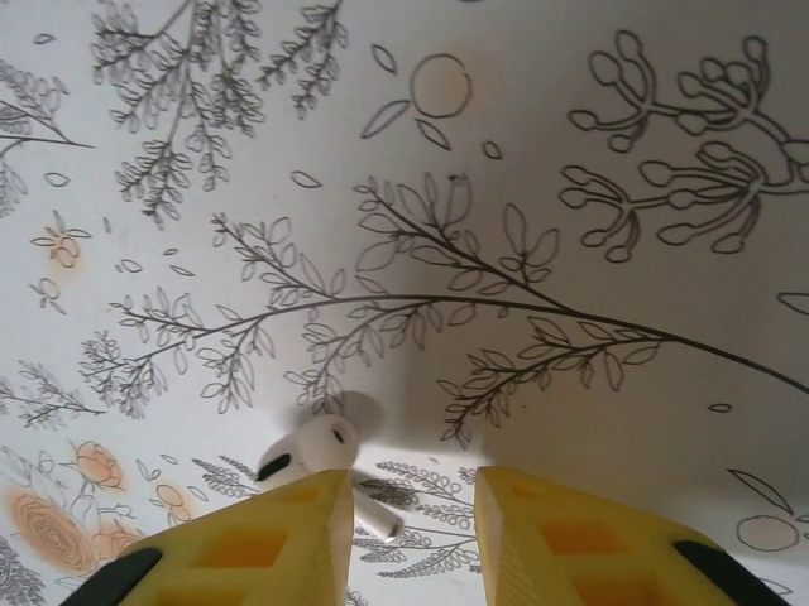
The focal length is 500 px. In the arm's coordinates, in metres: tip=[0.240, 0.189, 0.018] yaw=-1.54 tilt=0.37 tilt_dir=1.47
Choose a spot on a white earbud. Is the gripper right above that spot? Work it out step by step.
White earbud: pixel (324, 445)
Going straight down, the gripper lands at: (428, 462)
Offset right in the image ≈ -0.019 m
Offset up in the image ≈ 0.006 m
Image right, in the arm's axes = (cos(yaw), sin(yaw)) = (cos(-1.54), sin(-1.54)) = (0.031, -1.000)
Image up, in the arm's axes = (-sin(yaw), cos(yaw)) = (1.000, 0.031)
Move = offset right × image right + offset up × image up = -0.019 × (0.031, -1.000) + 0.006 × (1.000, 0.031) = (0.005, 0.019) m
Goal = tip + move = (0.240, 0.189) + (0.005, 0.019) = (0.245, 0.208) m
Length of the move = √(0.005² + 0.019²) = 0.01965 m
Lined up (within 0.02 m)? 0.01965 < 0.02, so yes
